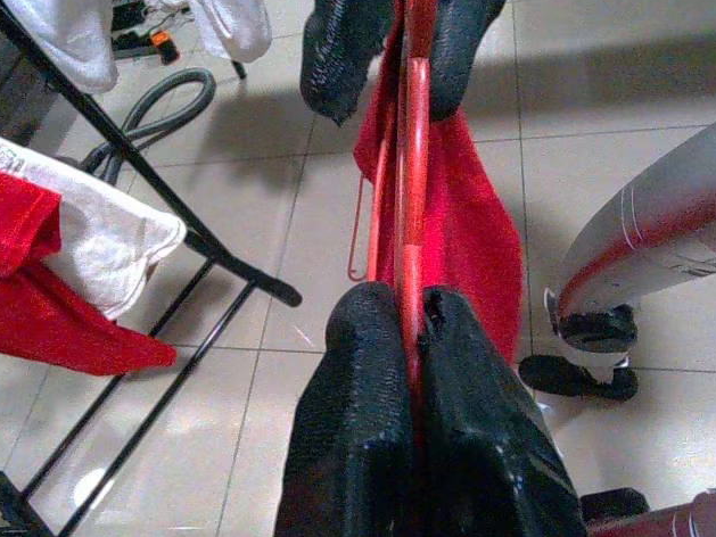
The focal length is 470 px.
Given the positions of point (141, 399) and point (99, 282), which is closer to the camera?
point (99, 282)

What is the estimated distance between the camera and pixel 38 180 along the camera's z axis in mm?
509

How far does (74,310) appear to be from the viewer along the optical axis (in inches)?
23.55

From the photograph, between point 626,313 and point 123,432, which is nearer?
point 626,313

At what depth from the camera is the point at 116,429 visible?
38.17 inches

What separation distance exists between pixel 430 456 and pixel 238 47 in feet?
2.162

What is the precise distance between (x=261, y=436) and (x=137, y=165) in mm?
537

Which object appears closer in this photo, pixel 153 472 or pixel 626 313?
pixel 626 313

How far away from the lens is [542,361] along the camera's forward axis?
2.492 feet

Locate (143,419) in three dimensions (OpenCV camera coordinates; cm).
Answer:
(-44.2, 31.2, 96.4)

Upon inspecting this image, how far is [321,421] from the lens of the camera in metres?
0.062

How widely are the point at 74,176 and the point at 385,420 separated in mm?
591

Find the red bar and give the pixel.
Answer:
[410,187]

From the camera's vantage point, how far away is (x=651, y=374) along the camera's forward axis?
76.0 cm

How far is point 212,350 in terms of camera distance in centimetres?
100.6

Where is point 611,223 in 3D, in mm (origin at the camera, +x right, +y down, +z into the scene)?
(225, -40, 407)

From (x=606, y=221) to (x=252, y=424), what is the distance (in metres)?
0.732

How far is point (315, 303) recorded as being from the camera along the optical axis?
3.254 feet
